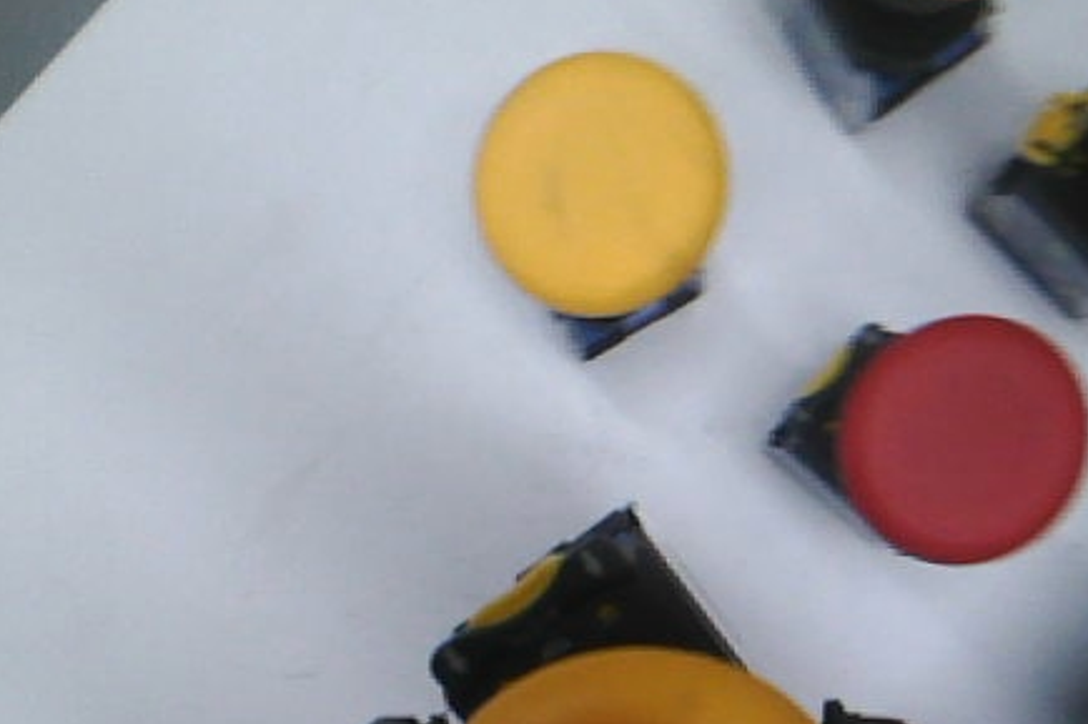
From the viewpoint of this photo, the red button at pixel (963, 434) is nineteen centimetres away.
For the yellow button at pixel (602, 166), the width is four centimetres.
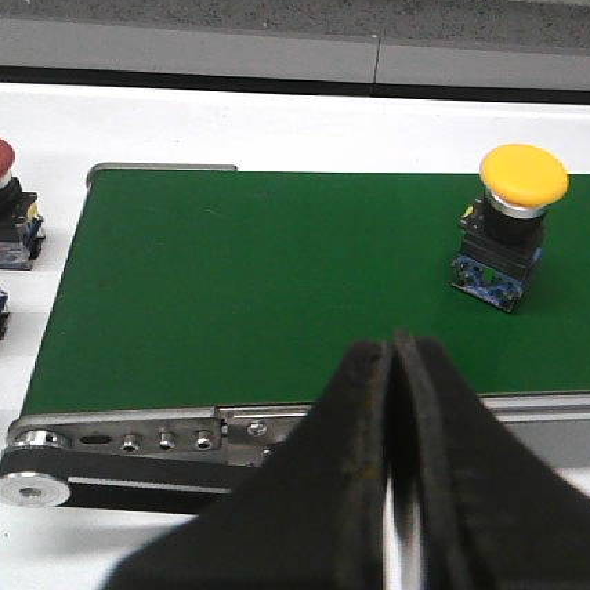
From the viewpoint of this photo, the green conveyor belt at pixel (216, 286) is thirty-three centimetres away.
For the yellow mushroom-head push button at pixel (522, 178), the width is four centimetres.
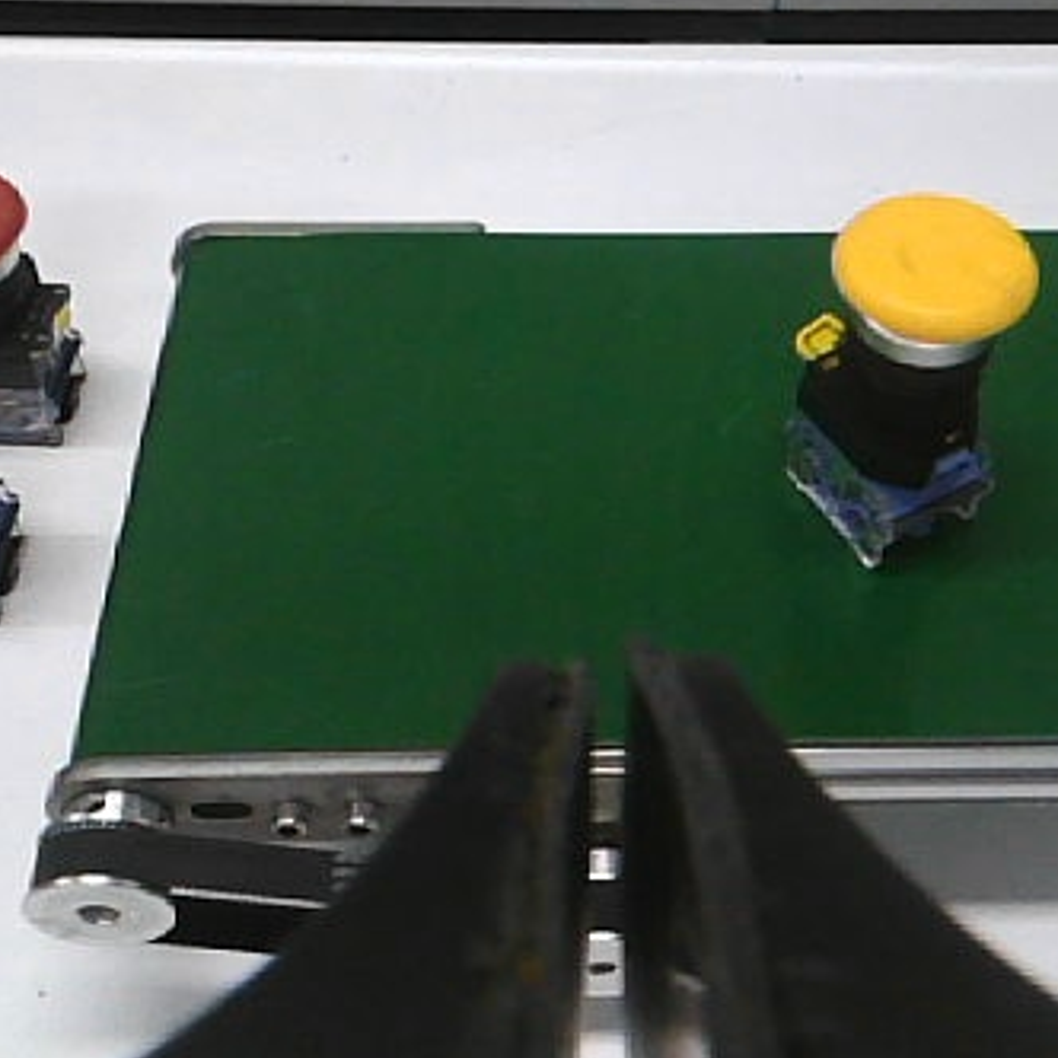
From the viewpoint of this photo, the yellow button at pixel (935, 266) is thirty centimetres away.
